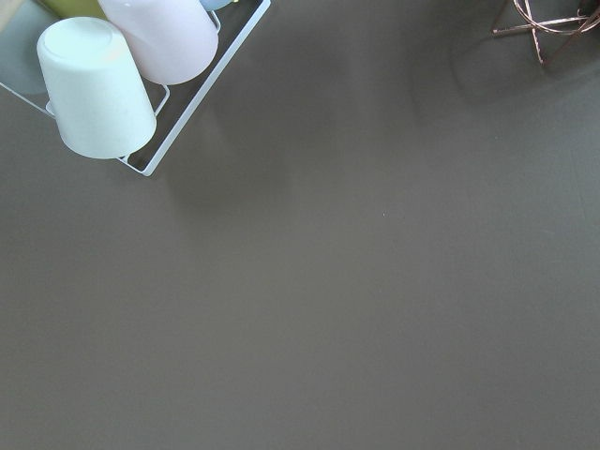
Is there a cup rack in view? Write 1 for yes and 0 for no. 1
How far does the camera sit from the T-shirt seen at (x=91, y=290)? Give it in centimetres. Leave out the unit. not in frame
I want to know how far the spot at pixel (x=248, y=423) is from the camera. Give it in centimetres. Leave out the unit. 40.2
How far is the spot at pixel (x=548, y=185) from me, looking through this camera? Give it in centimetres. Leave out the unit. 41.0
